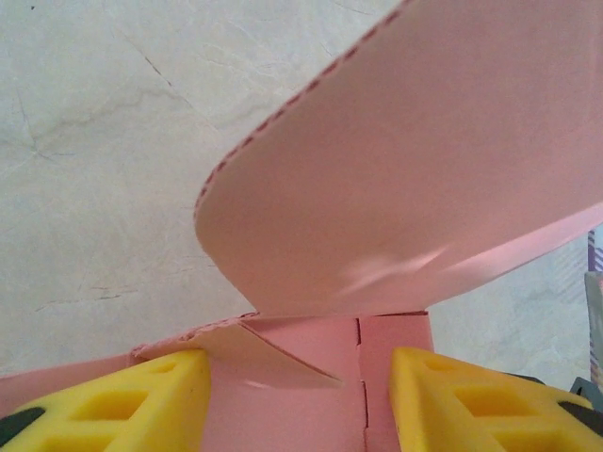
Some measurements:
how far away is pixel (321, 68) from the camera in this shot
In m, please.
approximately 0.251 meters

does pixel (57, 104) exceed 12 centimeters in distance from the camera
yep

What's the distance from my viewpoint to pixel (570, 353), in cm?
approximately 45.5 centimeters

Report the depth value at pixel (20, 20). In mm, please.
approximately 155 millimeters

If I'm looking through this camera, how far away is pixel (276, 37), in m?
approximately 0.231 meters

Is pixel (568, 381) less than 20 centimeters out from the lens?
nope

